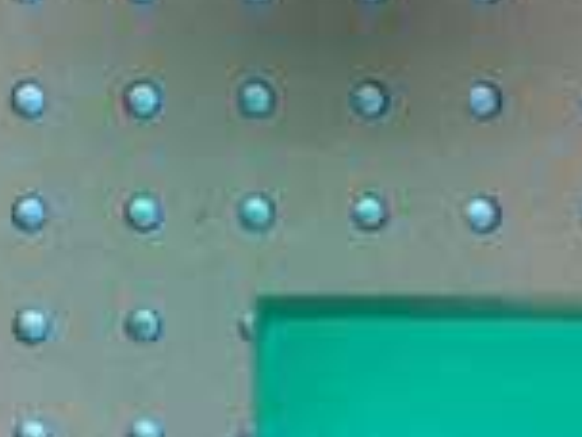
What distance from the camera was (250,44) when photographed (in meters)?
0.259

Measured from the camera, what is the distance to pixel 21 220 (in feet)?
0.852

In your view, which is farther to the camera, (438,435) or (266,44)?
(266,44)

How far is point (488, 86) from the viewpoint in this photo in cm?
26.4

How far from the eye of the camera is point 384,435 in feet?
0.387

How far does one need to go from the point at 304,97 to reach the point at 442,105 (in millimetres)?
30

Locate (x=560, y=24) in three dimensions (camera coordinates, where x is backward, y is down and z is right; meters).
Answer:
(-0.263, -0.042, 0.059)

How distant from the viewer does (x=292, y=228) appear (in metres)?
0.261

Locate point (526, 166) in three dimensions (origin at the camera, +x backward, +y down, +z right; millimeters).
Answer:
(-263, -11, 52)

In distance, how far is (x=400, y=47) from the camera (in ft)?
0.856

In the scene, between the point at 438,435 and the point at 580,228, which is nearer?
the point at 438,435

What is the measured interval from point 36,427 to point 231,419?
0.044 metres

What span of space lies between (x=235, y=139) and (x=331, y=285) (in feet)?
0.127

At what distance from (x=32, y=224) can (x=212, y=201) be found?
0.041m

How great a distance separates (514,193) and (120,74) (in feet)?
0.298

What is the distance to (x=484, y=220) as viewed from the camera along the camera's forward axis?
0.870 feet

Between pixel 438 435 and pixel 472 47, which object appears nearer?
pixel 438 435

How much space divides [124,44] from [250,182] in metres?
0.041

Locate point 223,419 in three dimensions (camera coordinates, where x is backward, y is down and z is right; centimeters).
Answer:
(-26.1, 4.5, -1.5)

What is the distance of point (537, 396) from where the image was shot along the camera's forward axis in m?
0.118

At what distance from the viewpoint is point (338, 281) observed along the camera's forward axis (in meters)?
0.261
